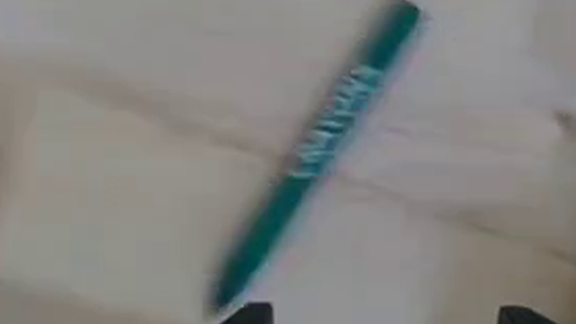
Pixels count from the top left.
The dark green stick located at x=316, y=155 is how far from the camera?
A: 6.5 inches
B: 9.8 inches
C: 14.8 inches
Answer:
A: 6.5 inches
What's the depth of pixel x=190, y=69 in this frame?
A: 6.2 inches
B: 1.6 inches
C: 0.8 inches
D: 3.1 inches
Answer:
A: 6.2 inches
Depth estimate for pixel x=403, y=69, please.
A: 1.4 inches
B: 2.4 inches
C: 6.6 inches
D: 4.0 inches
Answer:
C: 6.6 inches
